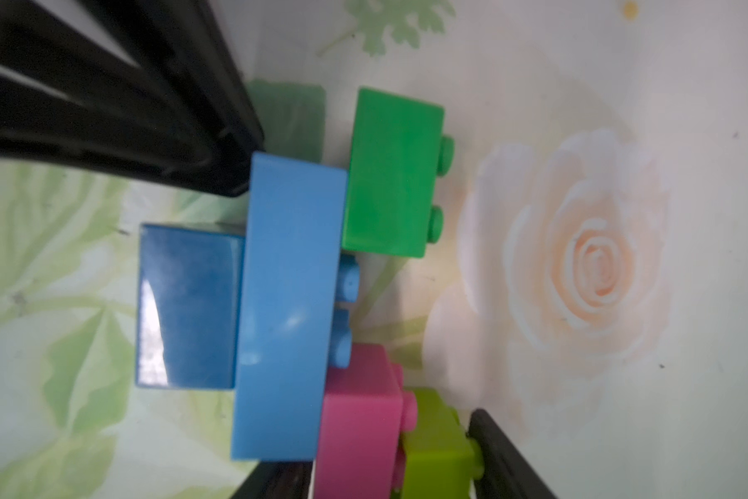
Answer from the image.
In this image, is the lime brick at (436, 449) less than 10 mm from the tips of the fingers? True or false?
False.

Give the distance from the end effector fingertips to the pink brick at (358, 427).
About 26 mm straight-line.

